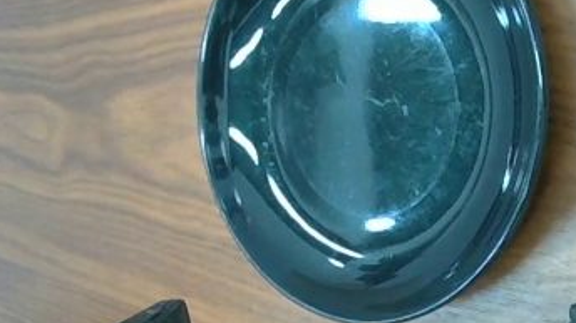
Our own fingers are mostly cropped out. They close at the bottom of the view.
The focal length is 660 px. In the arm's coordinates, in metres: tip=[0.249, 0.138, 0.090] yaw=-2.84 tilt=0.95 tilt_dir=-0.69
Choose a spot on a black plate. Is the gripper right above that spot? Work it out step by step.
Black plate: at (374, 76)
Where the gripper would land: (528, 264)
Offset right in the picture ≈ -0.057 m
Offset up in the picture ≈ 0.062 m
Picture right, in the arm's axes = (cos(yaw), sin(yaw)) = (cos(-2.84), sin(-2.84)) = (-0.955, -0.297)
Picture up, in the arm's axes = (-sin(yaw), cos(yaw)) = (0.297, -0.955)
Move = offset right × picture right + offset up × picture up = -0.057 × (-0.955, -0.297) + 0.062 × (0.297, -0.955) = (0.073, -0.042) m
New position = tip + move = (0.249, 0.138) + (0.073, -0.042) = (0.322, 0.096) m
Length of the move = √(0.073² + (-0.042)²) = 0.084 m
Lined up (within 0.02 m)? 0.084 ≥ 0.02, so no
